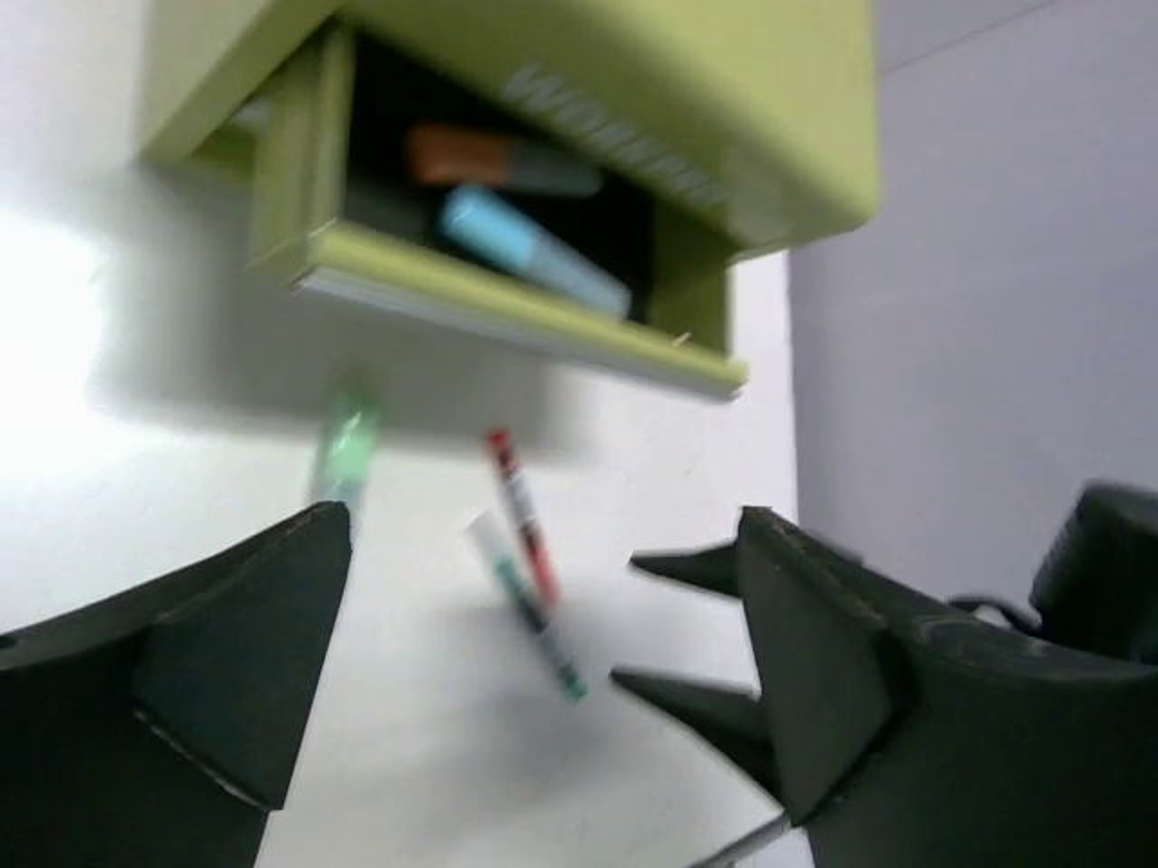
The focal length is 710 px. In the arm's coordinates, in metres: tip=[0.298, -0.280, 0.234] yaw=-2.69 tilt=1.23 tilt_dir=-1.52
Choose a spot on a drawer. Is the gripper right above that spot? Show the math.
Drawer: at (375, 94)
Where the gripper would land: (164, 537)
Gap right in the picture ≈ 0.032 m
Gap up in the picture ≈ 0.178 m
Picture right, in the arm's axes = (cos(yaw), sin(yaw)) = (cos(-2.69), sin(-2.69)) = (-0.900, -0.436)
Picture up, in the arm's axes = (-sin(yaw), cos(yaw)) = (0.436, -0.900)
Move = gap right · picture right + gap up · picture up = 0.032 · (-0.900, -0.436) + 0.178 · (0.436, -0.900) = (0.049, -0.174) m
Goal = tip + move = (0.298, -0.280) + (0.049, -0.174) = (0.347, -0.454) m
Distance to move = √(0.049² + (-0.174)²) = 0.181 m
Lined up (within 0.02 m)? 0.181 ≥ 0.02, so no
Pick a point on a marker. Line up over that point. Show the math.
Marker: at (484, 528)
Where the gripper would land: (164, 537)
Gap right in the picture ≈ 0.173 m
Gap up in the picture ≈ 0.010 m
Picture right, in the arm's axes = (cos(yaw), sin(yaw)) = (cos(-2.69), sin(-2.69)) = (-0.900, -0.436)
Picture up, in the arm's axes = (-sin(yaw), cos(yaw)) = (0.436, -0.900)
Move = gap right · picture right + gap up · picture up = 0.173 · (-0.900, -0.436) + 0.010 · (0.436, -0.900) = (-0.151, -0.084) m
Goal = tip + move = (0.298, -0.280) + (-0.151, -0.084) = (0.147, -0.364) m
Distance to move = √((-0.151)² + (-0.084)²) = 0.173 m
Already lined up (within 0.02 m)? 0.173 ≥ 0.02, so no
